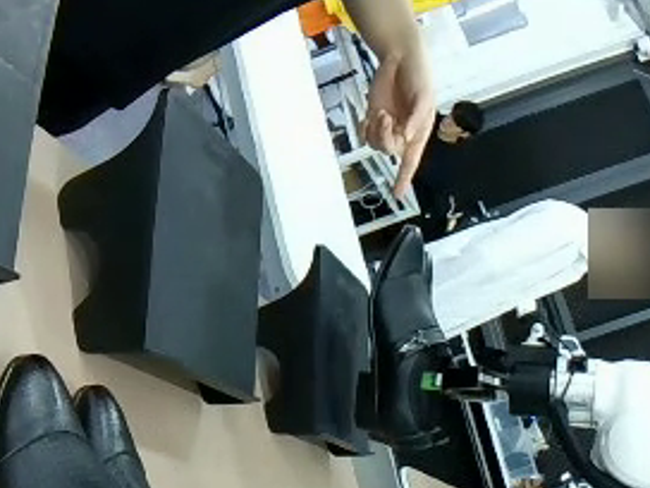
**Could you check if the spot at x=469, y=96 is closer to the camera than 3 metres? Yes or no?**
no

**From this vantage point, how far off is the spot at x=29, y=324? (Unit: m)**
0.632 metres

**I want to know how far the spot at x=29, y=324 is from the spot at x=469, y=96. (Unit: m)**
4.110 metres

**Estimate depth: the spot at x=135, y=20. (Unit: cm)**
86.5 centimetres

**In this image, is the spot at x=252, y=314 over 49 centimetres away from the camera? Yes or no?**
yes

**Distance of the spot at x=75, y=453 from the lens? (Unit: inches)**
21.1 inches

